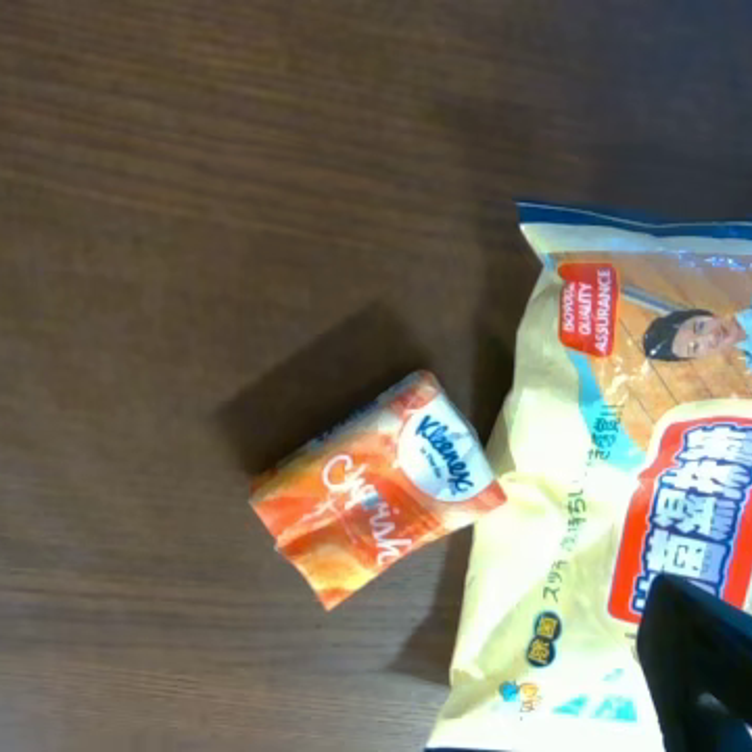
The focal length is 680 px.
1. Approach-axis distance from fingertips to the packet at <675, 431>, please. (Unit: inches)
~5in
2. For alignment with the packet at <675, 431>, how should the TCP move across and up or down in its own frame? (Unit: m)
Right by 0.12m / down by 0.04m
